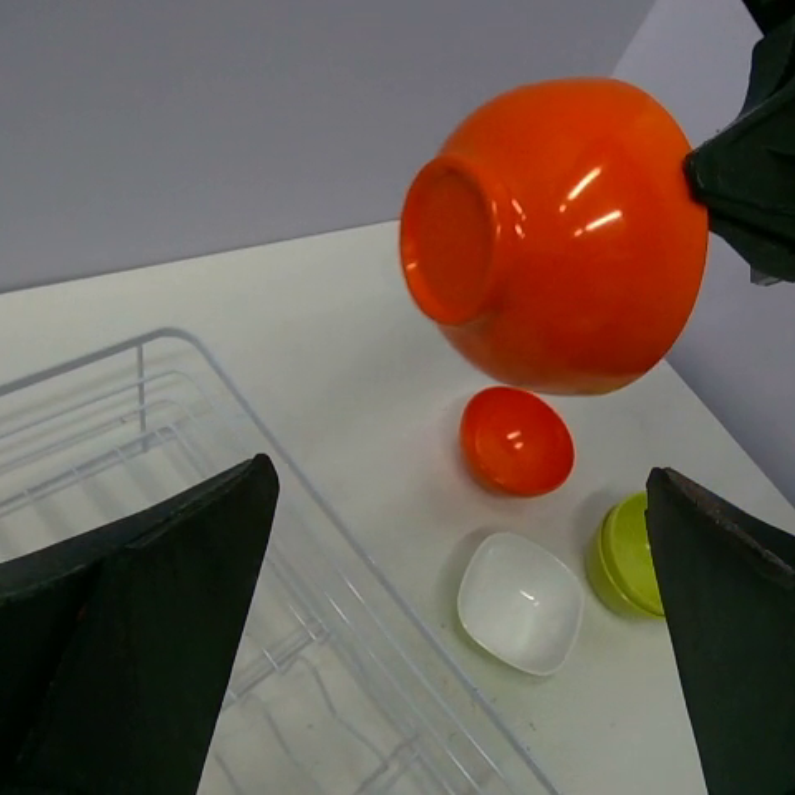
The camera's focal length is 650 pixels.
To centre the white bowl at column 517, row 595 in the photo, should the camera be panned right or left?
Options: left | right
right
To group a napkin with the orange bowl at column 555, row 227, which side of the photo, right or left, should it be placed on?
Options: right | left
right
